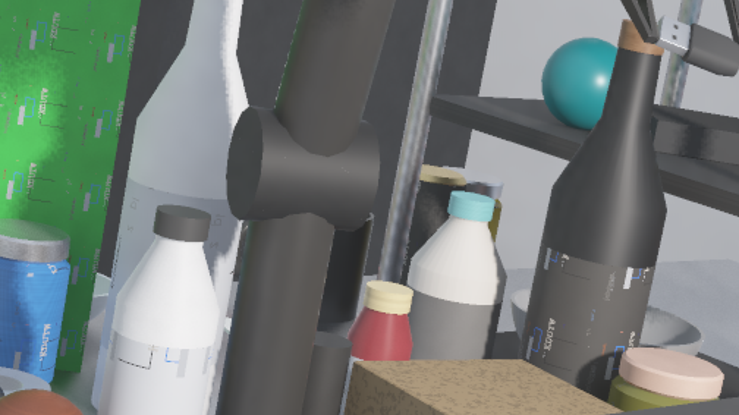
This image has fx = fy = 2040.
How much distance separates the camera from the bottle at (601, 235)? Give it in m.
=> The distance from the camera to the bottle at (601, 235) is 1.28 metres.
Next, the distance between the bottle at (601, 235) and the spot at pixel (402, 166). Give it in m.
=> The 3D distance between the bottle at (601, 235) and the spot at pixel (402, 166) comes to 0.26 metres.
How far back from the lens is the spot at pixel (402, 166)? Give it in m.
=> The z-distance from the camera to the spot at pixel (402, 166) is 1.51 metres.
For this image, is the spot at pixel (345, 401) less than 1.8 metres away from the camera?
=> yes
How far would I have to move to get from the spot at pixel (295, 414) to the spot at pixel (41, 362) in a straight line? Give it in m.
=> The Euclidean distance from the spot at pixel (295, 414) to the spot at pixel (41, 362) measures 0.21 metres.
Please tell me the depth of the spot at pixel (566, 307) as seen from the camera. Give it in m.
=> The z-distance from the camera to the spot at pixel (566, 307) is 1.30 metres.
